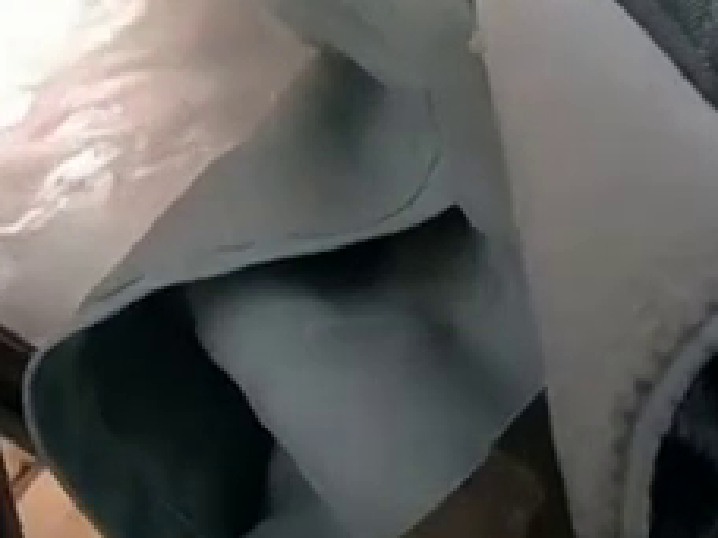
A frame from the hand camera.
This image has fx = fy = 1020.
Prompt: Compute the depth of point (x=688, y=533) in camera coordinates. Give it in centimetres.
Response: Approximately 6.8 centimetres.

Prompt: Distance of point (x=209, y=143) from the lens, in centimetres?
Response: Approximately 32.5 centimetres.

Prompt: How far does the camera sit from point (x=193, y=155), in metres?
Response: Approximately 0.324 metres.

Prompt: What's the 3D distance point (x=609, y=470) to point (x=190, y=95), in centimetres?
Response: Approximately 27.2 centimetres.

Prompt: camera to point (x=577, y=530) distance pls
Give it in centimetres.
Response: Approximately 6.4 centimetres.

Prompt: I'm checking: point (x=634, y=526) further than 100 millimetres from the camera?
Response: No.

